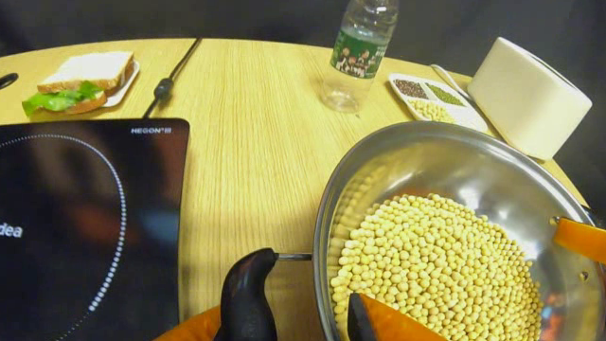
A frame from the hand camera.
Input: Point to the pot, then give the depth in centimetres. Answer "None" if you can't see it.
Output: [521, 208], 23.1cm
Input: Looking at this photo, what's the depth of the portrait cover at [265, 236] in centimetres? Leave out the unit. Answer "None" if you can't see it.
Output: None
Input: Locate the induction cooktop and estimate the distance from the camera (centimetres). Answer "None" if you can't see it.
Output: [48, 246], 12.7cm
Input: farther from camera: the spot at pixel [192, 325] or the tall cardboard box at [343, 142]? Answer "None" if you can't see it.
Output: None
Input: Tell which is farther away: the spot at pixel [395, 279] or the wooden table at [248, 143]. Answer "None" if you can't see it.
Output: wooden table at [248, 143]
